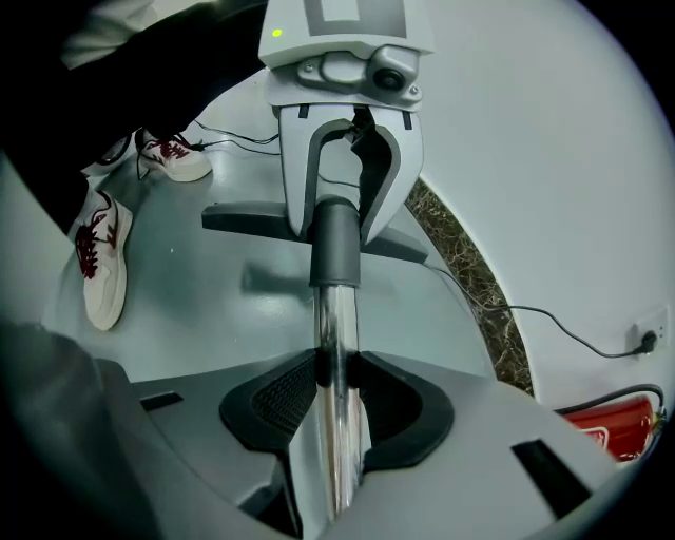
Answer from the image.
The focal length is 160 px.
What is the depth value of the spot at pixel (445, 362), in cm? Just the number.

27.5

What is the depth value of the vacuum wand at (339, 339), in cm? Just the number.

10.3

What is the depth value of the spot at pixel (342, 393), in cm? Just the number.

9.2

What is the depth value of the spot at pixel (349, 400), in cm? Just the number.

9.0

